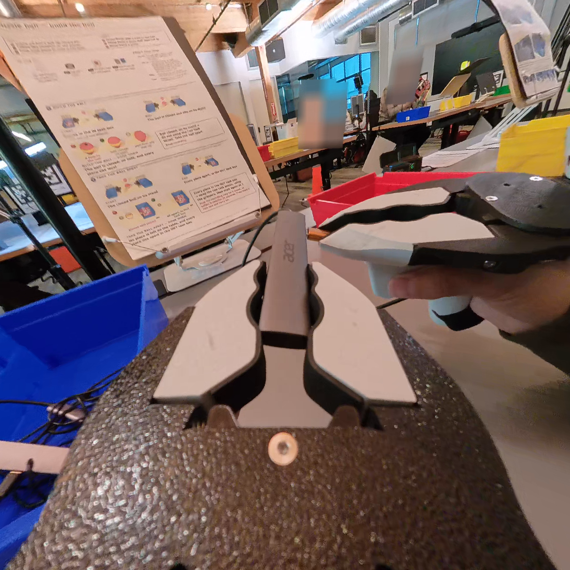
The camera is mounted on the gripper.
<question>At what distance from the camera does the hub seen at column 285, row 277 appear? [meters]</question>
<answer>~0.115 meters.</answer>
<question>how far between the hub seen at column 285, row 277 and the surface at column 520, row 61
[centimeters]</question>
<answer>~124.4 centimeters.</answer>
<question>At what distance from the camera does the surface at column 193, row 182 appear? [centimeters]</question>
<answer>~45.5 centimeters.</answer>
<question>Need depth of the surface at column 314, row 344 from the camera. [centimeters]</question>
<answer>~7.8 centimeters.</answer>
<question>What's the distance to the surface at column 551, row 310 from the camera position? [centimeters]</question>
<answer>~14.1 centimeters.</answer>
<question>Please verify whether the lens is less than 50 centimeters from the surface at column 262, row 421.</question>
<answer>Yes.</answer>
